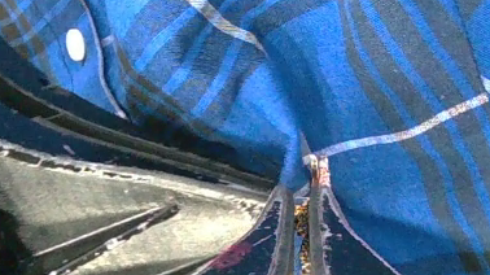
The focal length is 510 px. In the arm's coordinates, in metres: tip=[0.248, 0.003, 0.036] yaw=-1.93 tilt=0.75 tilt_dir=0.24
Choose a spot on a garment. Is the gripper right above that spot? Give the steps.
Garment: pixel (468, 4)
Where the gripper would land: (326, 178)
Offset right in the image ≈ 0.040 m
Offset up in the image ≈ 0.055 m
Image right, in the arm's axes = (cos(yaw), sin(yaw)) = (cos(-1.93), sin(-1.93)) = (-0.352, -0.936)
Image up, in the arm's axes = (-sin(yaw), cos(yaw)) = (0.936, -0.352)
Move = offset right · image right + offset up · image up = 0.040 · (-0.352, -0.936) + 0.055 · (0.936, -0.352) = (0.037, -0.057) m
Target = tip + move = (0.248, 0.003) + (0.037, -0.057) = (0.285, -0.054) m
Distance to move = √(0.037² + (-0.057)²) = 0.068 m
Lined up (within 0.02 m)? 0.068 ≥ 0.02, so no
